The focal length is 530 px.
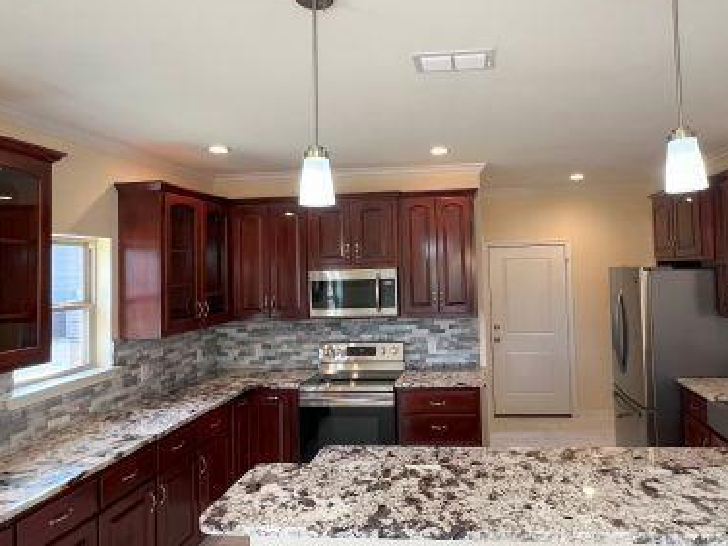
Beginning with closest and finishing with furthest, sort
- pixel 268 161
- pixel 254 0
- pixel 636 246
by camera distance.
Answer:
1. pixel 254 0
2. pixel 268 161
3. pixel 636 246

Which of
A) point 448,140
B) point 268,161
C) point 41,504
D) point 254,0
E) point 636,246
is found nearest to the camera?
point 254,0

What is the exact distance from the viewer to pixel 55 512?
2298 millimetres

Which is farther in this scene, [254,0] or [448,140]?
[448,140]

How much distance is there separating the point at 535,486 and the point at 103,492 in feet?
6.69

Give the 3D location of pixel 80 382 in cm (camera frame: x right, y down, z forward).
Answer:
(-157, 61, 324)

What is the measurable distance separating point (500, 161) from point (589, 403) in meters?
3.06

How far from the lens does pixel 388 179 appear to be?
14.3 feet

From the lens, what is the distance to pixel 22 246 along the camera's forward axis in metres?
2.53

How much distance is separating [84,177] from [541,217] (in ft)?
13.8

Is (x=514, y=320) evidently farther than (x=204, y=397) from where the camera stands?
Yes

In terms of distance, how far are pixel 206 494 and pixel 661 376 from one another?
313cm

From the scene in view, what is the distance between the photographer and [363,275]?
13.8ft

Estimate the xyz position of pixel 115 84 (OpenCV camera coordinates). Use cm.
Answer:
(-109, -85, 248)

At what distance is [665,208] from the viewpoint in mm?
3927

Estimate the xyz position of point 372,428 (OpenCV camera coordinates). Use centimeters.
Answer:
(9, 111, 384)

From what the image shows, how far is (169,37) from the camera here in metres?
1.97

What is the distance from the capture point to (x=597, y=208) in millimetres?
5395

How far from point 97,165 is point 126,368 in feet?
4.26

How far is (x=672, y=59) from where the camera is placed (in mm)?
1999

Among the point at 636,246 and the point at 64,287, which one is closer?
the point at 64,287

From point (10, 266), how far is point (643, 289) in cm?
368

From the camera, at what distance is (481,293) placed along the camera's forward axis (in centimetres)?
423
